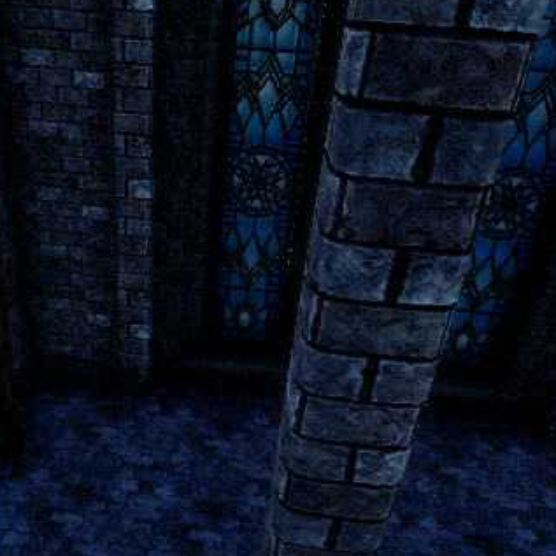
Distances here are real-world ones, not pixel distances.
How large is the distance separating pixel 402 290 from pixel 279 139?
209 inches

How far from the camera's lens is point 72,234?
22.8 feet

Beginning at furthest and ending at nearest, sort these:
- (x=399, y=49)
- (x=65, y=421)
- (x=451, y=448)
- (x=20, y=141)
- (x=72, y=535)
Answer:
(x=451, y=448)
(x=65, y=421)
(x=20, y=141)
(x=72, y=535)
(x=399, y=49)

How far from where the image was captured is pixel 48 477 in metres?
6.04

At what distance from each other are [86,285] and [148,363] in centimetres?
139

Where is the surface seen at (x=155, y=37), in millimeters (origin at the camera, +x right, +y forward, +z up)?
(-1355, 6204, 2530)

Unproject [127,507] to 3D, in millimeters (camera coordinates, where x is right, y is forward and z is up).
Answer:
(-1680, 5818, -2555)

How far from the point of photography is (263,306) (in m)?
7.85

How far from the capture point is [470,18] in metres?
1.65

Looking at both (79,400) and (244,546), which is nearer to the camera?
(244,546)

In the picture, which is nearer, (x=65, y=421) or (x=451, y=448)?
(x=65, y=421)

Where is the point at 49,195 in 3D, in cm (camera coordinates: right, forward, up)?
(-282, 674, 99)

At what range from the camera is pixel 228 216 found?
734 centimetres

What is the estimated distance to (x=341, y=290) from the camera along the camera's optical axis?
6.41ft

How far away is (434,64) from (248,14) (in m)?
5.33

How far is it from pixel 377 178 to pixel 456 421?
715cm

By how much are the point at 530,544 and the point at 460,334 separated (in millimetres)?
2800

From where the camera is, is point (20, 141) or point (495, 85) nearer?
point (495, 85)

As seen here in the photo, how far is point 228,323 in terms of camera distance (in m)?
7.95

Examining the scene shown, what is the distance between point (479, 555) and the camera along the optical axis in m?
5.99

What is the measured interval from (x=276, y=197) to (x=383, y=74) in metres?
5.57

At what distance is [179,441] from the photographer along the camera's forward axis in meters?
6.95

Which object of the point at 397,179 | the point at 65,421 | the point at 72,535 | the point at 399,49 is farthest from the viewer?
the point at 65,421
